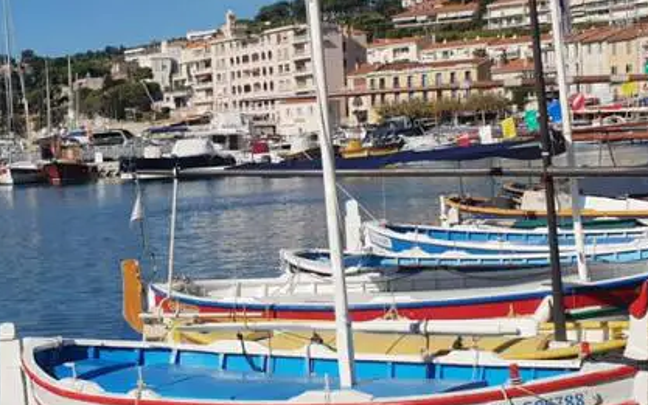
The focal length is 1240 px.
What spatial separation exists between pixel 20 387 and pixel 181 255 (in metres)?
26.9

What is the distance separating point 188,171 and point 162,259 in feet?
85.3

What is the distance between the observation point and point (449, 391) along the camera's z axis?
12134mm

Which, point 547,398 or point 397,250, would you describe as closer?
point 547,398

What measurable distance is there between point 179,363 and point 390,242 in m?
12.9

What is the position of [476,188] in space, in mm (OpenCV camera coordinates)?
(8017, -735, 65104)

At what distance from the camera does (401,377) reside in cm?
1401

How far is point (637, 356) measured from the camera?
1393cm

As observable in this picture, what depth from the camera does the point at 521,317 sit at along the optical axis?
17.5 m

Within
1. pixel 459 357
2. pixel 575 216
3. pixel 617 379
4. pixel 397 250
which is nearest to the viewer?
pixel 617 379

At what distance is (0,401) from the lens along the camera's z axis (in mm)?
16752

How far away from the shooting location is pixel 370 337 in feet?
54.6

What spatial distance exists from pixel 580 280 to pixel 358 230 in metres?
11.1

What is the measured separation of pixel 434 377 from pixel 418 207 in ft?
151

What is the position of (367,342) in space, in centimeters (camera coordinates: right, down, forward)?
(58, 187, 1659)

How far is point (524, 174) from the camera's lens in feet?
58.5

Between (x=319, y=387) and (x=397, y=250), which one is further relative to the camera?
(x=397, y=250)

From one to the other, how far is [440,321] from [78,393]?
5.46 m

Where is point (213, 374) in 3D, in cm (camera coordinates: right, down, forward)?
(-135, 211, 1525)

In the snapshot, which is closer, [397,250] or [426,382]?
[426,382]

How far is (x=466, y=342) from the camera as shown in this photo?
623 inches

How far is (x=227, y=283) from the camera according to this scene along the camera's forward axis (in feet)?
72.0

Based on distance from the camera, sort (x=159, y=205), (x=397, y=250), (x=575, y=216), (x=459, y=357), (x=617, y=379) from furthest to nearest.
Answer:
1. (x=159, y=205)
2. (x=397, y=250)
3. (x=575, y=216)
4. (x=459, y=357)
5. (x=617, y=379)
